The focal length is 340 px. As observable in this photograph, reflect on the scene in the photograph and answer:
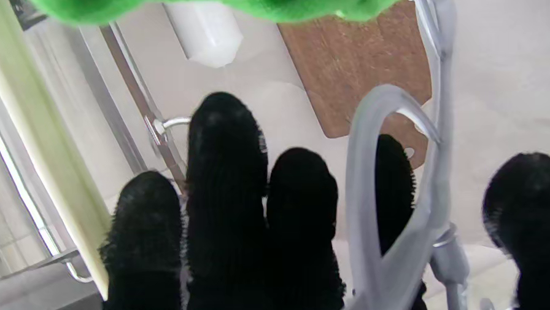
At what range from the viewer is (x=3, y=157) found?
0.415 metres

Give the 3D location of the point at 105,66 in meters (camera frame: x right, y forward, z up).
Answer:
(-0.181, 0.393, 0.094)

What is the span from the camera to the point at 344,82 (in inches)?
14.67

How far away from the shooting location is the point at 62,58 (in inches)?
15.67

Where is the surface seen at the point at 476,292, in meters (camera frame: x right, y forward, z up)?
(0.263, 0.399, -0.179)

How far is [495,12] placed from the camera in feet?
1.209

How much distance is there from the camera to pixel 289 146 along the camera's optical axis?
1.240 feet

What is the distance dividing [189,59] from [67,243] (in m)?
0.256

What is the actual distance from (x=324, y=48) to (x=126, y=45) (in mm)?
214

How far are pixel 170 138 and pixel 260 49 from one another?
0.139 m

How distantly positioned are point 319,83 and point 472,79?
0.598ft

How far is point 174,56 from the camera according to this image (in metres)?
0.384

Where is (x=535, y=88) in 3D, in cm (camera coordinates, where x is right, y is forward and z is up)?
(31.5, 37.7, 8.1)

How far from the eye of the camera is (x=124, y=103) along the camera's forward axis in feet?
1.289

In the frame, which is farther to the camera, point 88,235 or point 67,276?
point 67,276

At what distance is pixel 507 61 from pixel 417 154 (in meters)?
0.153

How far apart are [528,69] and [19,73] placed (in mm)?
468

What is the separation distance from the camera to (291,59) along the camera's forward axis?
0.375 m

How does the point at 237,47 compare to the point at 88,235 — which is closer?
the point at 88,235

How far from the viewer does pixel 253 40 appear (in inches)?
14.83

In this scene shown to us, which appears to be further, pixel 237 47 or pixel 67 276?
pixel 67 276

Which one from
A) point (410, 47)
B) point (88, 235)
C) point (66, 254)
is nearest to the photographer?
point (88, 235)

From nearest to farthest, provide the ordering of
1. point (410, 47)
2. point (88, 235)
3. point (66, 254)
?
1. point (88, 235)
2. point (410, 47)
3. point (66, 254)
